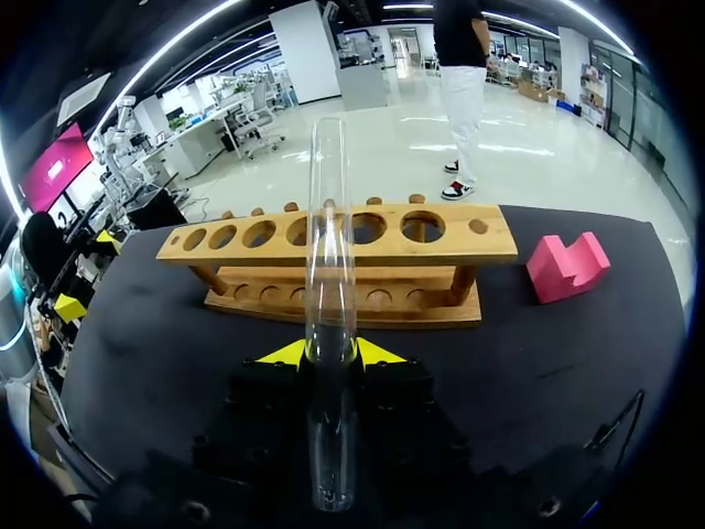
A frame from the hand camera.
**How far is point 421,179 away from the test tube at 331,285? Answer in mm. Answer in JSON.**
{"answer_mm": 1717}

**Measured from the camera, is point 325,283 farther than point 221,101? Answer in JSON.**
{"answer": false}

**Of the two, point 322,228 and point 459,85, which is closest to the camera? Answer in JSON.**
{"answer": "point 322,228"}

**depth from camera for the test tube at 331,285
Answer in mm. Answer in JSON.**
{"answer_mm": 87}

